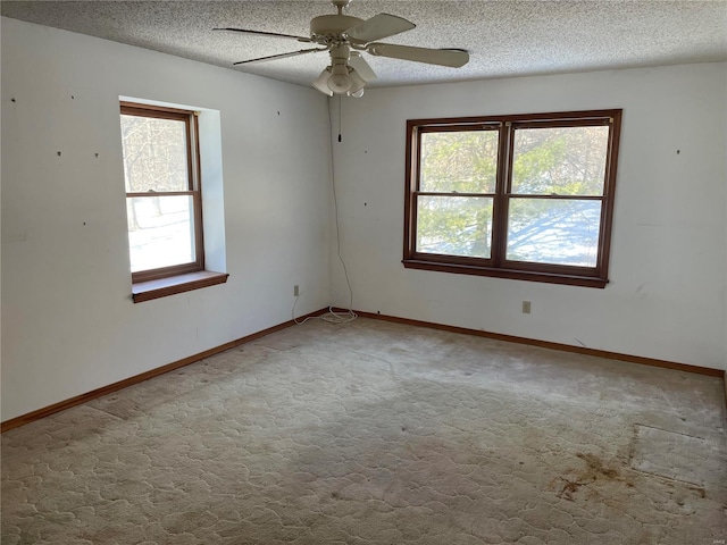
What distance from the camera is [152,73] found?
3701mm

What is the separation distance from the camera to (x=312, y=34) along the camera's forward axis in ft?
7.82

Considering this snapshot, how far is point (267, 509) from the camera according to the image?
243 centimetres

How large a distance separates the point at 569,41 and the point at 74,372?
12.5ft

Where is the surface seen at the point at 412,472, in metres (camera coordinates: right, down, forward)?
(0.26, 1.04, 2.72)

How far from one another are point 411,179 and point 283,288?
64.9 inches

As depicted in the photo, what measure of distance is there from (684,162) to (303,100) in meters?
3.33

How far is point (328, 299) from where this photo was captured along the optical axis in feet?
19.1

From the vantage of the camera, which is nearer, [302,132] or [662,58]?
[662,58]

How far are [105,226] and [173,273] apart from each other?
2.88ft

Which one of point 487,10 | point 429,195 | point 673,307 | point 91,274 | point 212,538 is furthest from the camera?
point 429,195

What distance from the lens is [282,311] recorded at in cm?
519

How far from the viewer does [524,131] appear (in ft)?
15.0

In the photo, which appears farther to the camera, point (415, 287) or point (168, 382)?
point (415, 287)

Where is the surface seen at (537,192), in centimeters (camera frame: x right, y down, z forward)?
(152, -70, 456)

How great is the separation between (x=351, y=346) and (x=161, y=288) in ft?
5.47

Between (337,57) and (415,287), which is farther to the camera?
(415,287)

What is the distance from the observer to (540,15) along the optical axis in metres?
2.74

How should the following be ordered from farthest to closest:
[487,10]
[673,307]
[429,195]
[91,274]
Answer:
[429,195] > [673,307] > [91,274] > [487,10]

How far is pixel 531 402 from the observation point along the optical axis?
3562mm

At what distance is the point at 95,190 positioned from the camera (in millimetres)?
3424

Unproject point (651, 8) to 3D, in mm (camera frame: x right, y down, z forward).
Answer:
(1426, -1308, 2598)

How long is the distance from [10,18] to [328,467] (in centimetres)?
301
